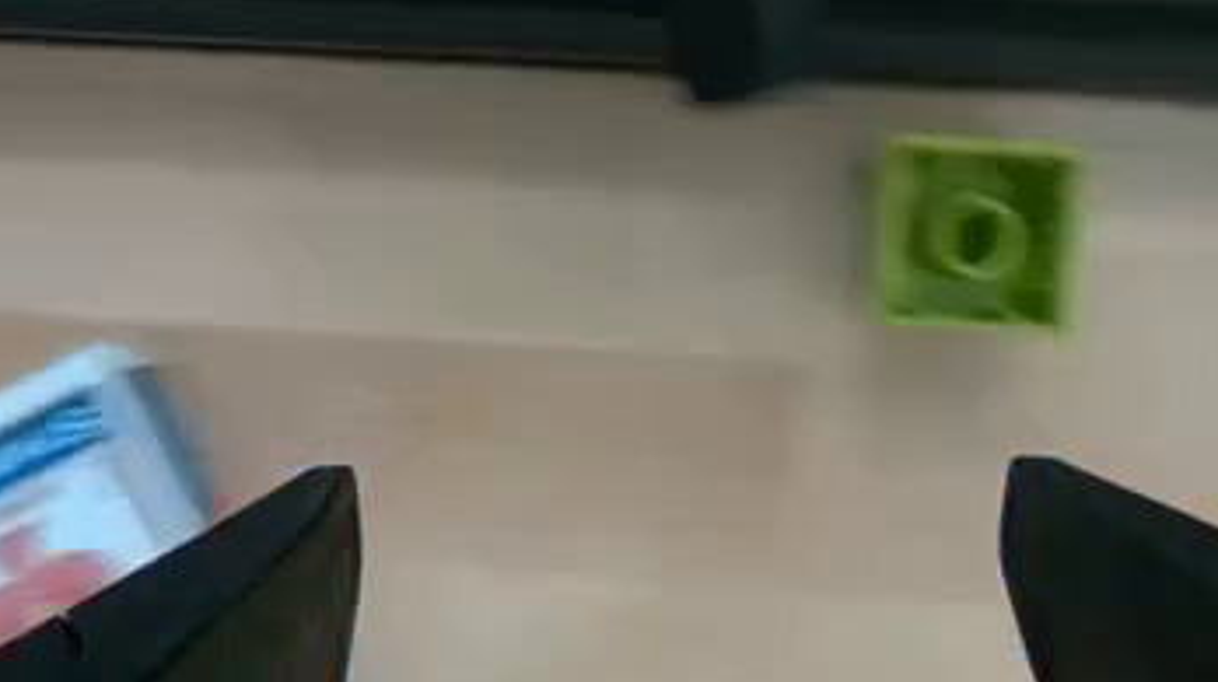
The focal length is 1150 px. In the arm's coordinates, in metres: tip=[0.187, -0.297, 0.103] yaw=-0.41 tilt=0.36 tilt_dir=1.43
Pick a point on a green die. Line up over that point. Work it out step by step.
Green die: pixel (974, 197)
Going straight down, the gripper lands at: (711, 422)
Offset right in the image ~ 0.044 m
Offset up in the image ~ 0.041 m
Image right, in the arm's axes = (cos(yaw), sin(yaw)) = (cos(-0.41), sin(-0.41)) = (0.917, -0.399)
Image up, in the arm's axes = (-sin(yaw), cos(yaw)) = (0.399, 0.917)
Move = offset right * image right + offset up * image up = 0.044 * (0.917, -0.399) + 0.041 * (0.399, 0.917) = (0.057, 0.020) m
New position = tip + move = (0.187, -0.297) + (0.057, 0.020) = (0.244, -0.277) m
Distance to move = sqrt(0.057**2 + 0.020**2) = 0.060 m
Lined up before moving (within 0.02 m)? 0.060 >= 0.02, so no
